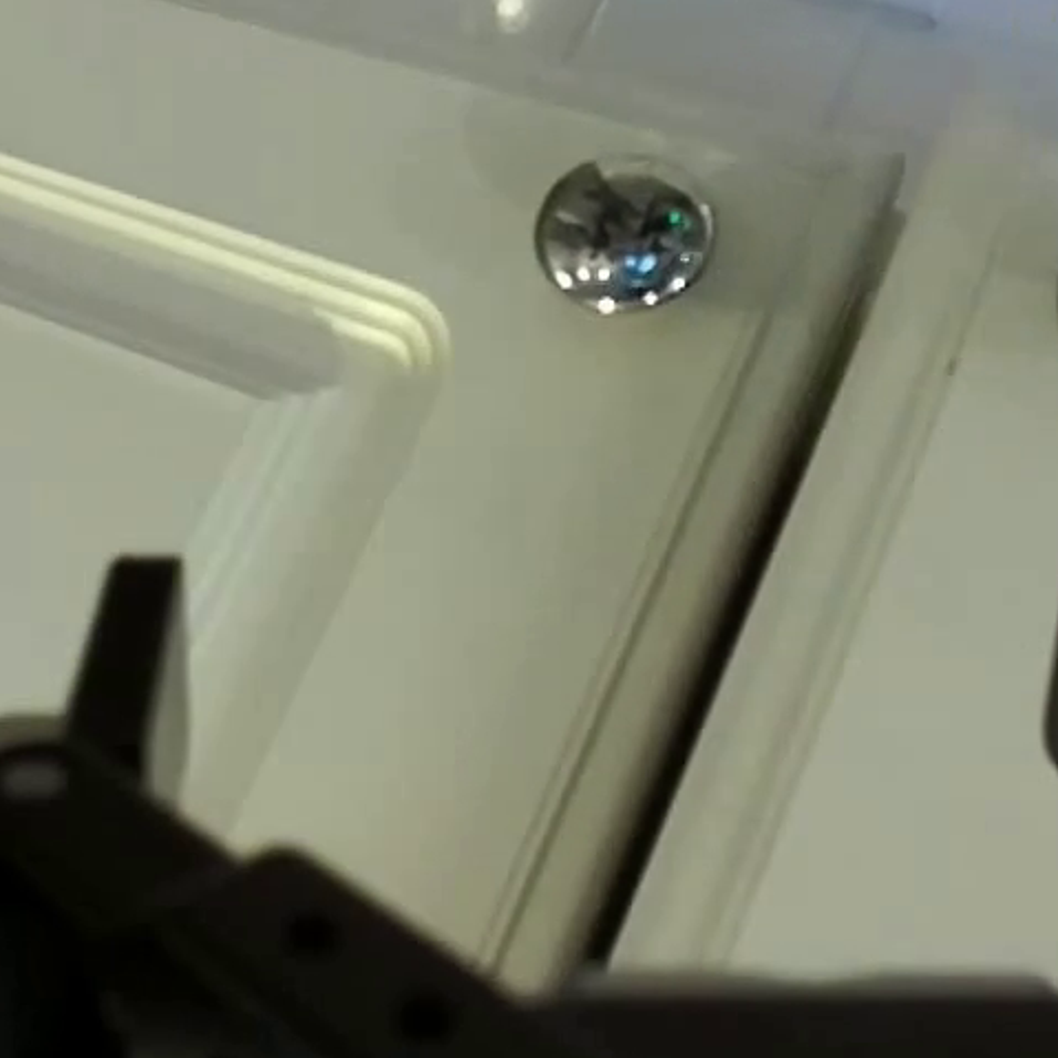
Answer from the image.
Depth estimate for the round knob @ 623,221, please. No need to be exact.
0.28 m

Quick check: the round knob @ 623,221 wider than 0.06 m? True or false?
false

